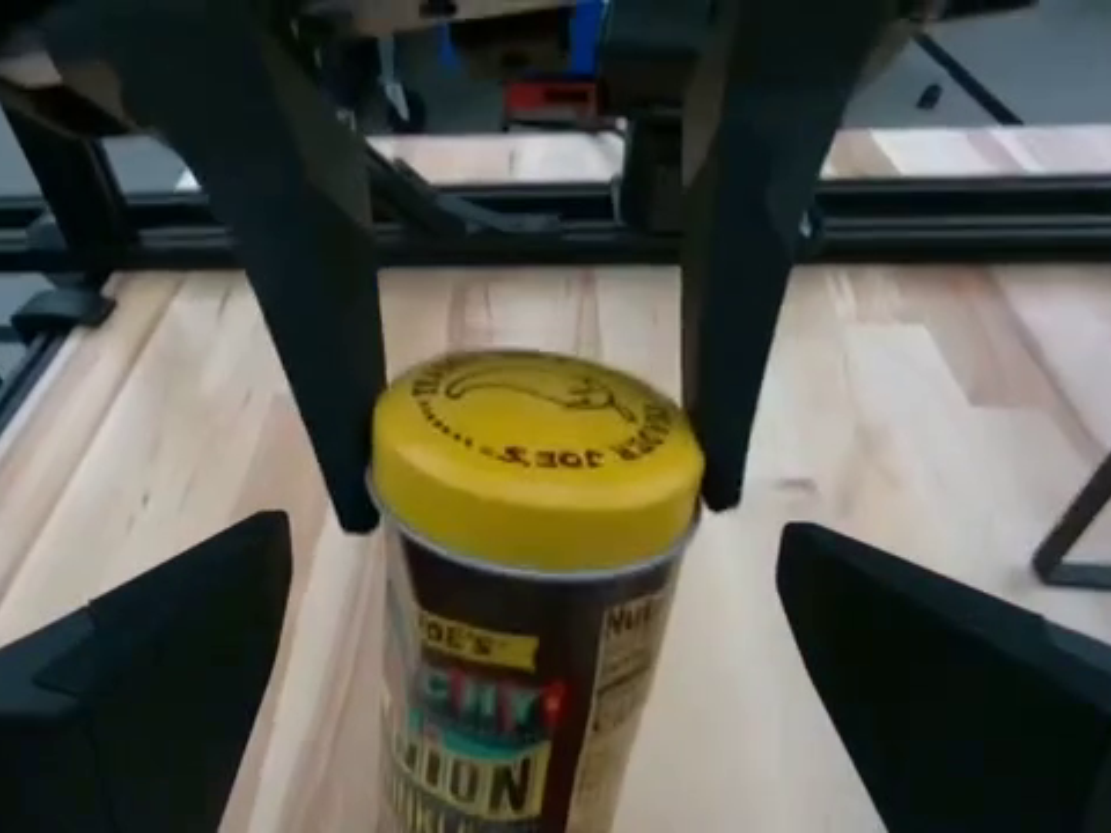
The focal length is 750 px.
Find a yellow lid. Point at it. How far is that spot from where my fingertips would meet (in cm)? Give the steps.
Where the fingertips would meet: at (541, 551), depth ≈ 10.9 cm
Yellow lid: at (535, 450), depth ≈ 9.7 cm
Ahead = object depth - fingertip depth = 9.7 - 10.9 = -1.2 cm
Right of the fingertips ≈ -0.2 cm
Down from the fingertips ≈ -1.5 cm
Straight-line distance = √(ahead² + right² + down²) = √((-1.2)² + (-0.2)² + (-1.5)²) = 1.9 cm
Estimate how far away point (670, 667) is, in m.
0.283
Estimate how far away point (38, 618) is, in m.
0.313
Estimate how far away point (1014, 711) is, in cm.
6.7
